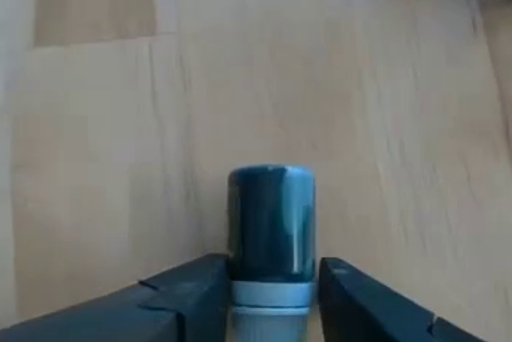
* **the white cap @ column 269, row 326 camera depth:** 3.6 inches
